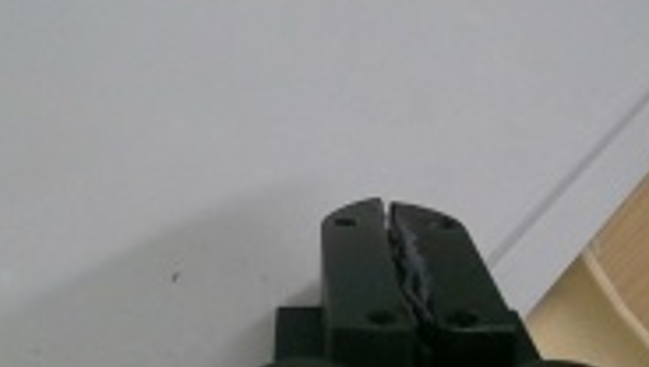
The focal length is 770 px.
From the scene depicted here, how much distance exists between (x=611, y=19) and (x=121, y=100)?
11.1cm

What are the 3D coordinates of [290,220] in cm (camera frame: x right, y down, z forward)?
(-0.5, 0.6, 11.7)

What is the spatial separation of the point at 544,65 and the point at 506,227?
0.042 meters

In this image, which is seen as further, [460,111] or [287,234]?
[460,111]

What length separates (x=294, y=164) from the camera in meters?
0.122

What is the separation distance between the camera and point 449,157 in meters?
0.135

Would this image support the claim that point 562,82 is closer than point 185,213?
No

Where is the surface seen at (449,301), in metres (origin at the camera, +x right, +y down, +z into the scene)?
(0.013, 0.013, 0.081)

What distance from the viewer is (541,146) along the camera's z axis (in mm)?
144

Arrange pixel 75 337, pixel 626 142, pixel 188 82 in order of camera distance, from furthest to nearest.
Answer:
pixel 626 142
pixel 188 82
pixel 75 337

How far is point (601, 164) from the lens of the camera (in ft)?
0.477

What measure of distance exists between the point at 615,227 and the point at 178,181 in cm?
32.7

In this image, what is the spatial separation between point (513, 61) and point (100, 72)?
7.9 centimetres

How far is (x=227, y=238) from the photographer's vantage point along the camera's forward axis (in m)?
0.112

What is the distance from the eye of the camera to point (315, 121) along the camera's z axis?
0.128 m

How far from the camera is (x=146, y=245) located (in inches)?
4.18

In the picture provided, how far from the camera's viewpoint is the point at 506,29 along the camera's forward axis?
0.516 ft

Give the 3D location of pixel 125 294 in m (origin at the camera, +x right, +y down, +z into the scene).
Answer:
(-0.027, 0.015, 0.101)

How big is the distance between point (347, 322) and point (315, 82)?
0.064 meters

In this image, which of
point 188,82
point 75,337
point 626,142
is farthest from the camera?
point 626,142

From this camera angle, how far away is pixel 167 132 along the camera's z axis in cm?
11.7

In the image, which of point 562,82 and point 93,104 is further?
point 562,82

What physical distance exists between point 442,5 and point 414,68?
0.019 meters
